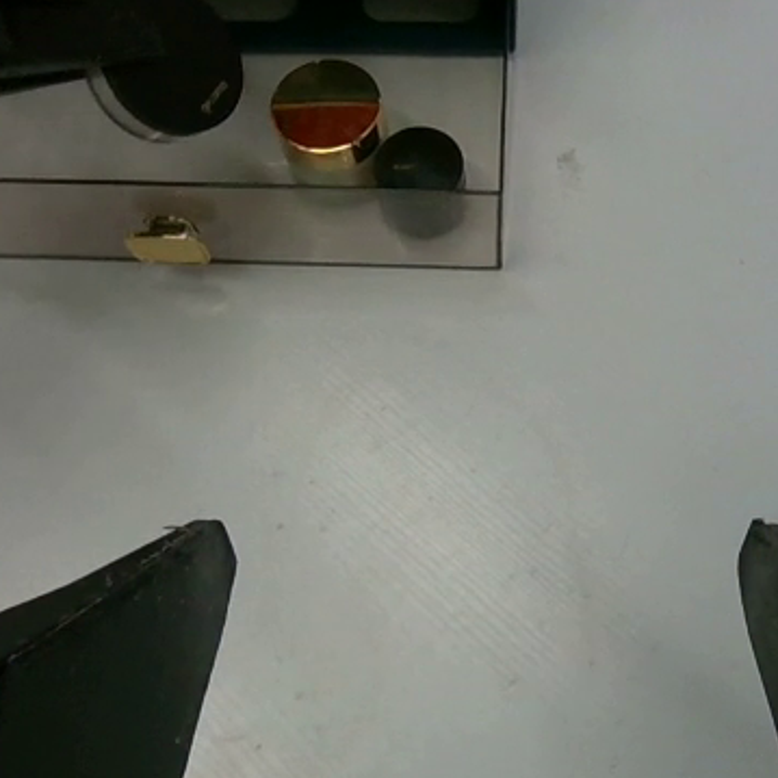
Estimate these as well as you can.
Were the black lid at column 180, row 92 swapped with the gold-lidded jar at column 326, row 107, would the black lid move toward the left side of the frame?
no
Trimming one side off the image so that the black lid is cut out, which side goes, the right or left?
left
